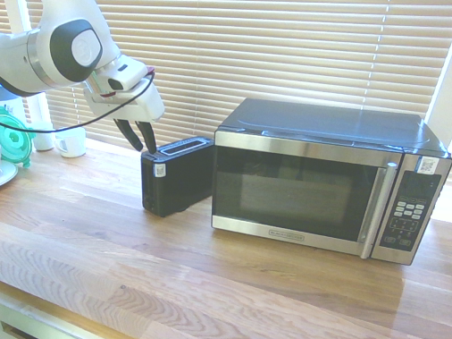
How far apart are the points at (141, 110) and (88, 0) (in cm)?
19.6
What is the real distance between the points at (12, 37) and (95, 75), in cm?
13.9
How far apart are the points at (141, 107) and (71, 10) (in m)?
0.192
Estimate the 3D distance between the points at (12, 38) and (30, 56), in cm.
5.9
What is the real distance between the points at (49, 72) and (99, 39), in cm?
10.2
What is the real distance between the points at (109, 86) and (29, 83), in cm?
13.5
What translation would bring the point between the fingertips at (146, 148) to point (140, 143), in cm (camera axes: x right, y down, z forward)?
-1.7, -1.3, 1.5
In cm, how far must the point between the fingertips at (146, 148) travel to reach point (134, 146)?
3.0
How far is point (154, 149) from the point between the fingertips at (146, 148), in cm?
3.5
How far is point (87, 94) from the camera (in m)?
0.745
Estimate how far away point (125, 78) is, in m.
0.622
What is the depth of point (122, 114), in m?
0.729
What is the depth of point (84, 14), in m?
0.572
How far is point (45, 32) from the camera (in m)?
0.524
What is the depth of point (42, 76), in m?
0.558
